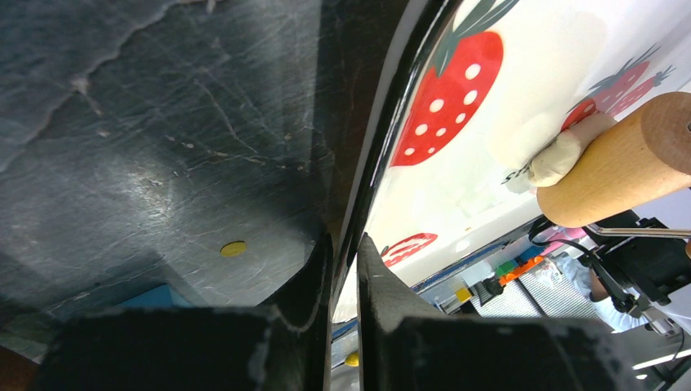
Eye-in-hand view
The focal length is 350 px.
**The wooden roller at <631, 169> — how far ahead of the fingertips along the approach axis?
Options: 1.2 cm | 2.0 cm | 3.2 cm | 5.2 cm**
3.2 cm

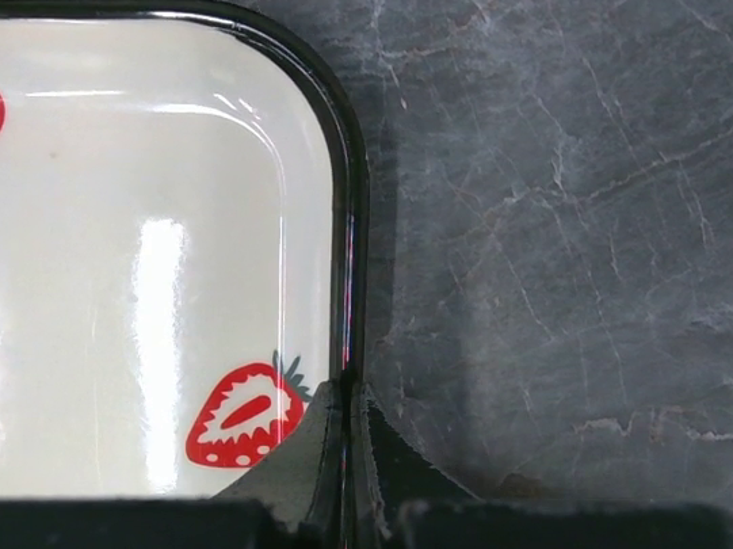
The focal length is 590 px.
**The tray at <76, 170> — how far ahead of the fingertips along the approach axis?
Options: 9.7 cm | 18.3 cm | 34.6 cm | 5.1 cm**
5.1 cm

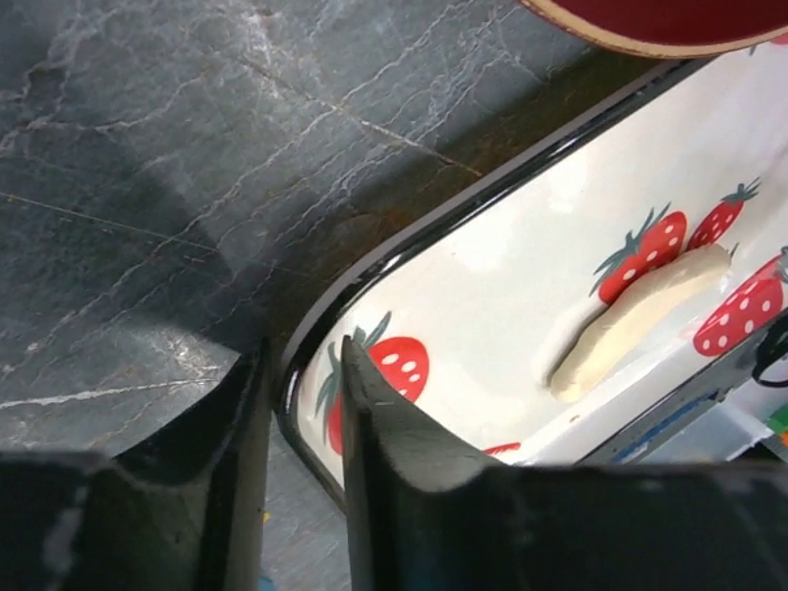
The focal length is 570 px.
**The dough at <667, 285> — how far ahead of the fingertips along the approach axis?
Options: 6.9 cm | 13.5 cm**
6.9 cm

